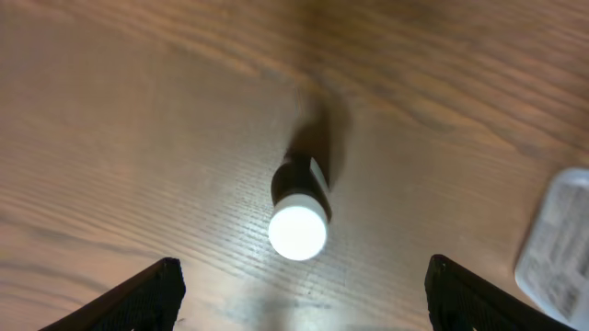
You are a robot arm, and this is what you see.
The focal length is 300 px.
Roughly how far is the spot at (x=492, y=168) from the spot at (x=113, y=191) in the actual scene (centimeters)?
33 cm
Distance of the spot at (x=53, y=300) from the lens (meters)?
0.30 m
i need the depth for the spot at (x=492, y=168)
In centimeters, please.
25 cm
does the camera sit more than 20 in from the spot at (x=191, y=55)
No
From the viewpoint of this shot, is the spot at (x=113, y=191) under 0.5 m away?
Yes
